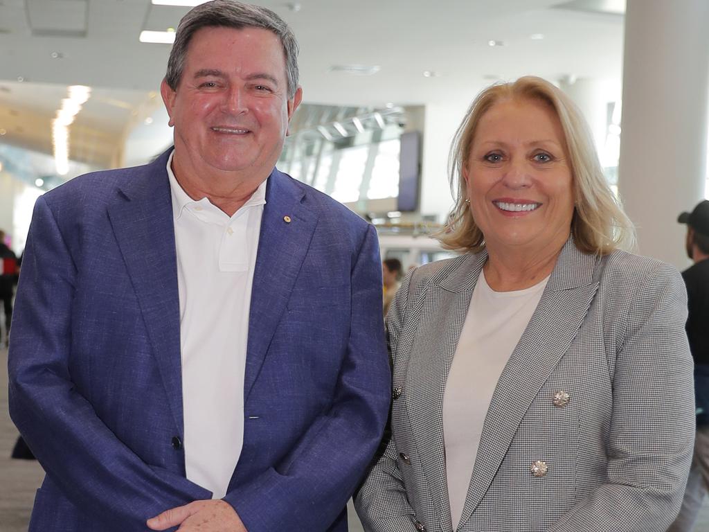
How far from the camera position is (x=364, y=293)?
6.48 ft

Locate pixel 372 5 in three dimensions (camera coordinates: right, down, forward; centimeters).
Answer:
(20, -288, 943)

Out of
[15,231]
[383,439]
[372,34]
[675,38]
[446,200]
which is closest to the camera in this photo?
[383,439]

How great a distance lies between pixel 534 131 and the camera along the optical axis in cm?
193

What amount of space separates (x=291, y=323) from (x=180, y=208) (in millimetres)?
373

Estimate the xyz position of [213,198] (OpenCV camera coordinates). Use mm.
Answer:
(-325, -156, 1966)

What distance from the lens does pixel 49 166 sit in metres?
47.7

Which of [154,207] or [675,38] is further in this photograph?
[675,38]

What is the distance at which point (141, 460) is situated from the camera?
68.7 inches

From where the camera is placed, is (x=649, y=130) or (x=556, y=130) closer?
(x=556, y=130)

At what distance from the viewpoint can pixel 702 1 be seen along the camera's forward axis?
6816mm

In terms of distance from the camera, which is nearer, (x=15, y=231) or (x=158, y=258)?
(x=158, y=258)

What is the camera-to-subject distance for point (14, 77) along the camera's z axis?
46.9ft

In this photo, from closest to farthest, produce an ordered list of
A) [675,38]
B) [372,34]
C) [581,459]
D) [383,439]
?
[581,459] < [383,439] < [675,38] < [372,34]

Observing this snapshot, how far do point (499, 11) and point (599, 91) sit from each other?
420 centimetres

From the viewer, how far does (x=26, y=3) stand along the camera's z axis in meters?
9.73

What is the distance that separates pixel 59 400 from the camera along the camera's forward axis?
172 cm

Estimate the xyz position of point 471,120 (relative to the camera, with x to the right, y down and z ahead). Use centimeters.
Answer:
(29, -36, 210)

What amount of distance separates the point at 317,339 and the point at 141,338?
1.23ft

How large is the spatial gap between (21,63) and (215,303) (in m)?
12.6

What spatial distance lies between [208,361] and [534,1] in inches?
329

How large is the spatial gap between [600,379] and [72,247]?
1158mm

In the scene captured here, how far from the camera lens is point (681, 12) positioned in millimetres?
6871
